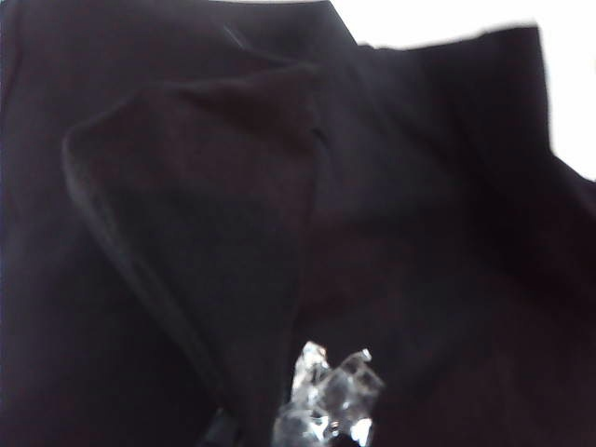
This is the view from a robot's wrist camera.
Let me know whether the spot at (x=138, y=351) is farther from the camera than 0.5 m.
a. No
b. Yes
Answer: a. No
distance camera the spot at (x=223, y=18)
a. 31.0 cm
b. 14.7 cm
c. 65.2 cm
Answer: a. 31.0 cm
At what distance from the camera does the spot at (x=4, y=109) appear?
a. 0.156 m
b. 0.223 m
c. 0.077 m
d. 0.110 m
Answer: b. 0.223 m
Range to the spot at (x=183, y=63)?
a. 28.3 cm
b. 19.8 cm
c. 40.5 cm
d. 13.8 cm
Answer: a. 28.3 cm
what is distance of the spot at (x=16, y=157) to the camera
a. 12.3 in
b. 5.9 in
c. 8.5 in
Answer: c. 8.5 in
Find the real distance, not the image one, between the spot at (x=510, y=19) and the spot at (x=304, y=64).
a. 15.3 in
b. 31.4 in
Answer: a. 15.3 in
